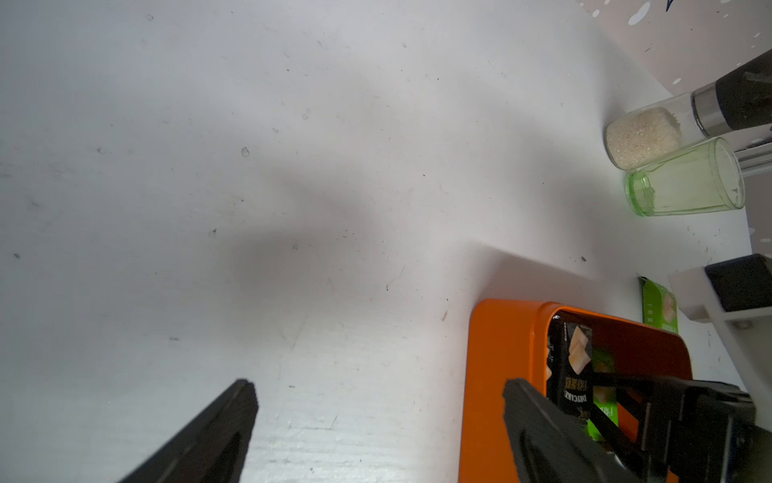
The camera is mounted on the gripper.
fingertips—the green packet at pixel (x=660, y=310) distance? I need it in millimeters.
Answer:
My estimate: 380mm.
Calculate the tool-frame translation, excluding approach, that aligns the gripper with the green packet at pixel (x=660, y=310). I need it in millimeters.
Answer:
Move the gripper 316mm to the right and 120mm down.
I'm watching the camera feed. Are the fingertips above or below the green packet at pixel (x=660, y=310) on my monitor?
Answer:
In the image, the fingertips are below the green packet at pixel (x=660, y=310).
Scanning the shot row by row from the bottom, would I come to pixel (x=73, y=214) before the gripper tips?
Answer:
No.
